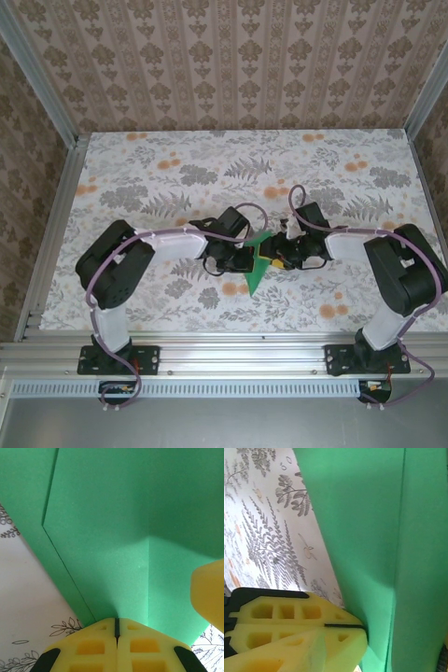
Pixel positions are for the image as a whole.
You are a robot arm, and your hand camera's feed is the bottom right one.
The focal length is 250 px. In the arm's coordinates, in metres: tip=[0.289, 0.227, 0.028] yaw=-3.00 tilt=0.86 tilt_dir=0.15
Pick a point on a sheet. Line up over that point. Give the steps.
Sheet: at (391, 518)
Going straight down, the gripper lands at: (409, 616)
Error right in the image ≈ -0.009 m
Error up in the image ≈ 0.041 m
Image right, in the arm's axes = (cos(yaw), sin(yaw)) = (cos(-3.00), sin(-3.00)) = (-0.990, -0.141)
Image up, in the arm's axes = (-sin(yaw), cos(yaw)) = (0.141, -0.990)
Move = error right * image right + error up * image up = -0.009 * (-0.990, -0.141) + 0.041 * (0.141, -0.990) = (0.015, -0.039) m
Target = tip + move = (0.289, 0.227) + (0.015, -0.039) = (0.304, 0.188) m
Length of the move = sqrt(0.015^2 + (-0.039)^2) = 0.042 m
Already lined up (within 0.02 m)? 0.042 >= 0.02, so no
